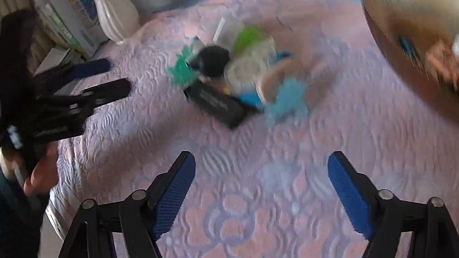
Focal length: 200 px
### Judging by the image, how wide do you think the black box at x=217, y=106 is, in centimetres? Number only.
2.4

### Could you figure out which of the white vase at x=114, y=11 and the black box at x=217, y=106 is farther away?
white vase

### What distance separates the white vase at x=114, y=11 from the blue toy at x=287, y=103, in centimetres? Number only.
40.4

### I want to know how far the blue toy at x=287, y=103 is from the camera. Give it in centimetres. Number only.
17.0

